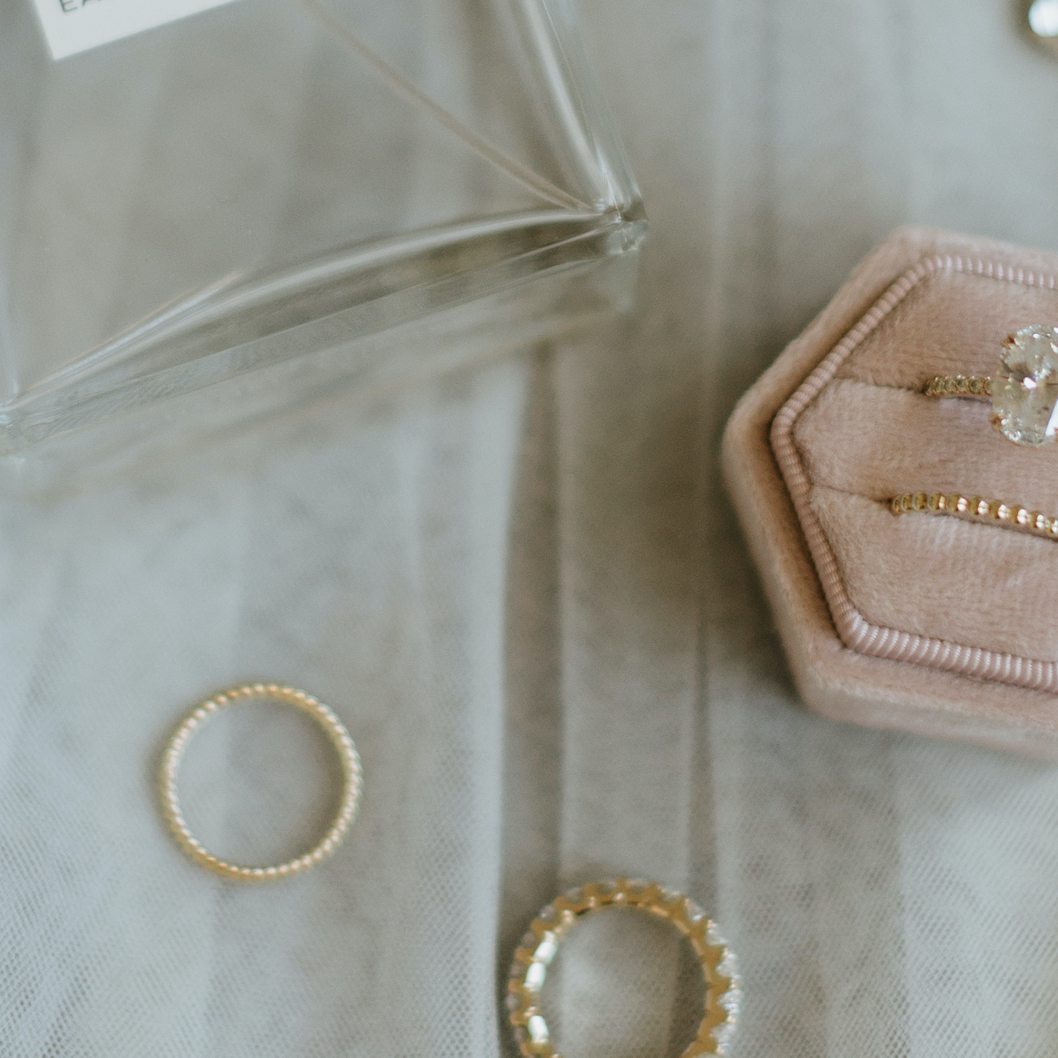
[INFO] the twisted gold ring at pixel <276, 697> span across: 1.9 cm.
[INFO] distance the twisted gold ring at pixel <276, 697> to the oval diamond engagement ring at pixel <1034, 390>: 8.2 cm.
[INFO] the twisted gold ring at pixel <276, 697> or the oval diamond engagement ring at pixel <1034, 390> nearer camera: The oval diamond engagement ring.
